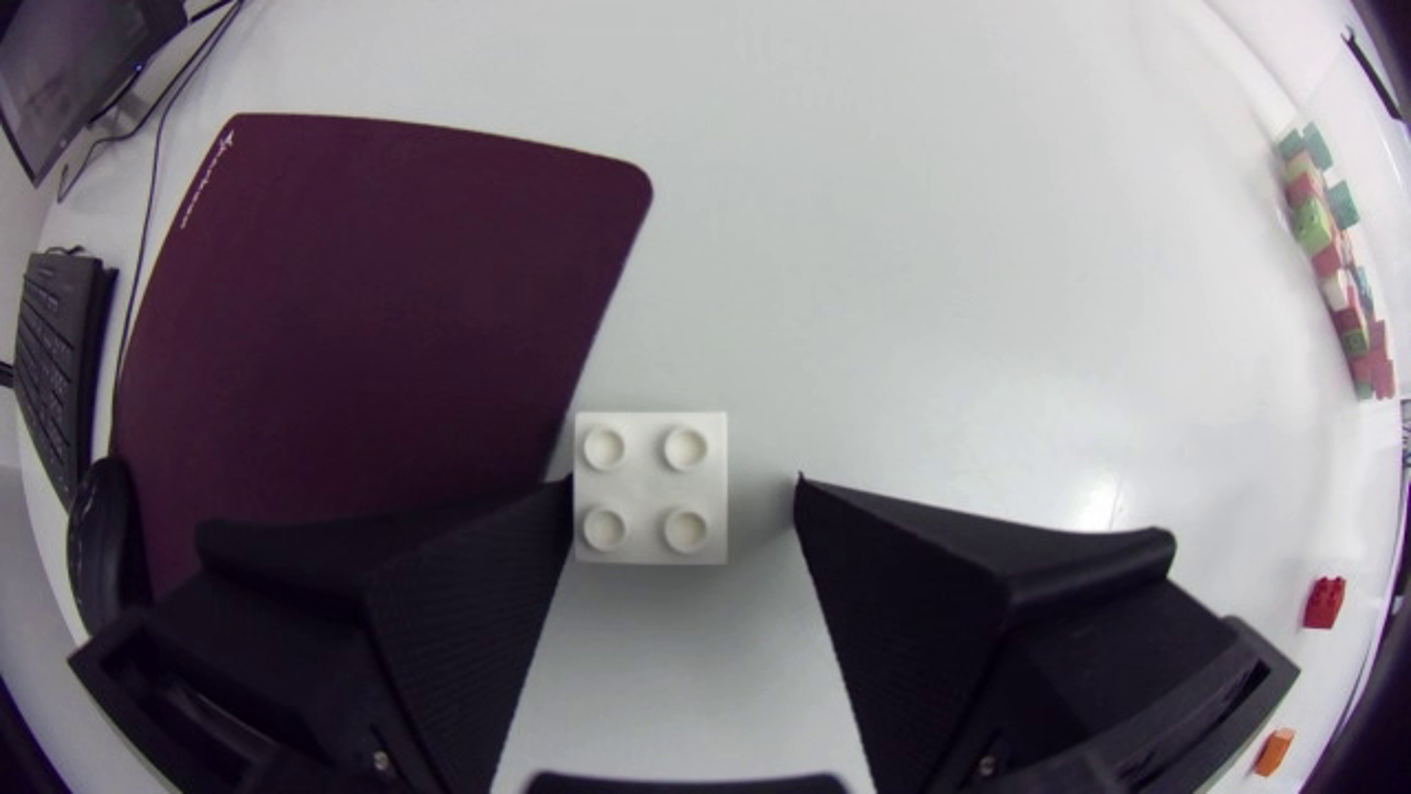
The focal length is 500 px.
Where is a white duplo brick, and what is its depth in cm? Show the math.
Location: (651, 486)
Endpoints: (574, 488), (728, 488)
Apparent span = 728 - 574 = 154 px
Real span ≈ 3.2 cm
Depth = focal length × real span / apparent span = 500 × 3.2 / 154 = 10.4 cm
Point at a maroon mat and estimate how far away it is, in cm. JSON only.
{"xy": [331, 331], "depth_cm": 12.7}
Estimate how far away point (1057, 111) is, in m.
0.141
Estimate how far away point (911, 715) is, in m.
0.051
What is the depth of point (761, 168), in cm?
13.5
